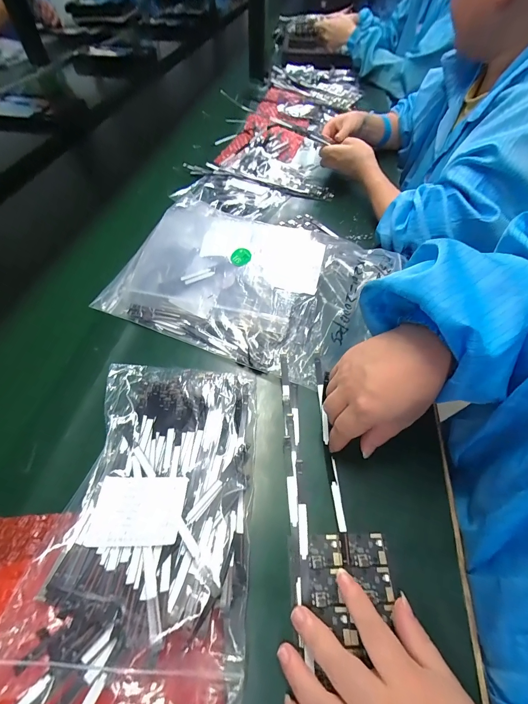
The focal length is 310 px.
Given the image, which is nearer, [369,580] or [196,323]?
[369,580]

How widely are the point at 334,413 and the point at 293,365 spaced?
0.08 meters

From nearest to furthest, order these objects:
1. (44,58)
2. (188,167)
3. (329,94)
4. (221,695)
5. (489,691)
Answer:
(221,695), (489,691), (188,167), (329,94), (44,58)

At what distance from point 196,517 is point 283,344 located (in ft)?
0.61

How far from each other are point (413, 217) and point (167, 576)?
473mm

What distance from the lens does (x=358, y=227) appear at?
0.50m

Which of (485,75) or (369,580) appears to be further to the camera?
(485,75)

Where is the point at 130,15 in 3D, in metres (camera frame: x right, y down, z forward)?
(-0.614, -1.544, 1.410)

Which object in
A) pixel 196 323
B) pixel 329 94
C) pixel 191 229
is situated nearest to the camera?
pixel 196 323

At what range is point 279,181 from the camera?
1.858ft

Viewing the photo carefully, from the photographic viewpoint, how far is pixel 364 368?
9.53 inches

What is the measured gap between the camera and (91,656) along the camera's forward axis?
183 mm

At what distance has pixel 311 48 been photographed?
3.824ft

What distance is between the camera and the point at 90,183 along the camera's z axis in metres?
1.33

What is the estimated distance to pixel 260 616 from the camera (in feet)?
0.74

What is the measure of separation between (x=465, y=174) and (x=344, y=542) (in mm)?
434

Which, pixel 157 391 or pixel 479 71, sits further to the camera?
pixel 479 71

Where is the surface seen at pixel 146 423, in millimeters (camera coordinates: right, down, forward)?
(-112, 69, 294)

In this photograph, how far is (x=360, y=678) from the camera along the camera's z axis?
185 mm

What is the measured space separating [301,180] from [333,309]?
0.33 metres

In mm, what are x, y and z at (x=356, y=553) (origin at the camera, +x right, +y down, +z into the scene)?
(73, 159, 242)

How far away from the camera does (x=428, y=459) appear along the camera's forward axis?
308 mm

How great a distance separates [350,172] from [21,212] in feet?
4.51
